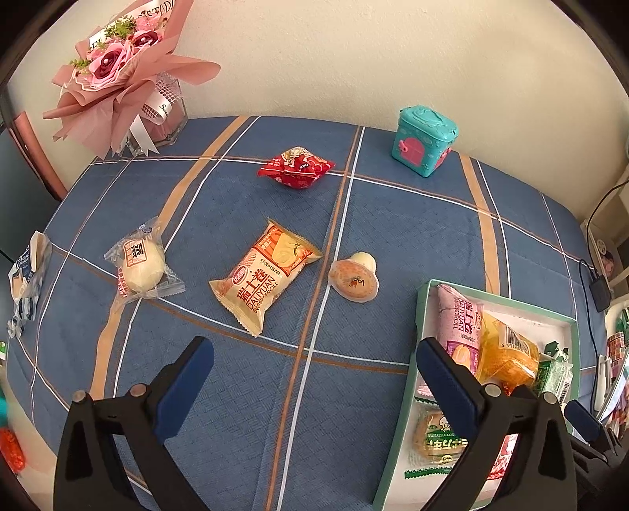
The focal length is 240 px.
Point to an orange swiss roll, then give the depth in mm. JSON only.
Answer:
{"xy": [261, 275], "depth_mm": 203}

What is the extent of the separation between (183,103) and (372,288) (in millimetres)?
526

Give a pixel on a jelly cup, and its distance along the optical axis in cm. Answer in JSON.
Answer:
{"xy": [353, 277], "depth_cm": 21.3}

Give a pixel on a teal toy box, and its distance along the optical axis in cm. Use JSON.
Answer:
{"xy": [424, 142], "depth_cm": 26.9}

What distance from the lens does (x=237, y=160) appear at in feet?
1.05

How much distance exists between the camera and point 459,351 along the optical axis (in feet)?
0.55

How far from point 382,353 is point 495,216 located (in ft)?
0.90

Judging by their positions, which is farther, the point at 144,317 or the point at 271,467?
the point at 144,317

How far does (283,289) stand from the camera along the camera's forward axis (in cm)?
22.3

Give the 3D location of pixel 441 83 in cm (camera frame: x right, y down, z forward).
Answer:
(22.5, -32.8, 28.5)

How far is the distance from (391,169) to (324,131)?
0.13 meters

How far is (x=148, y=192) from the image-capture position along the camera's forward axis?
11.67 inches

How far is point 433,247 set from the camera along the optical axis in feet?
0.84

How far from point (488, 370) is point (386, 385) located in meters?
0.10

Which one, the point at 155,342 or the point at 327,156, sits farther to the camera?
the point at 327,156

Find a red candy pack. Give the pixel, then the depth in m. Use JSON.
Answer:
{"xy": [297, 167], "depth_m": 0.258}

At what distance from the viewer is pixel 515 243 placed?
263 millimetres

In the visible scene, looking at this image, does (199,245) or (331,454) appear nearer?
(331,454)

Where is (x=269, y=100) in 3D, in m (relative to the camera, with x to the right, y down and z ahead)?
(-0.088, -0.341, 0.392)

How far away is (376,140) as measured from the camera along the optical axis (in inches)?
13.86

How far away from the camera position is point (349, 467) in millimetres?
157

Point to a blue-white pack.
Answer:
(25, 281)

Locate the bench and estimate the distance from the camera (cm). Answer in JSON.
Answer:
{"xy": [243, 413], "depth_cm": 17.9}
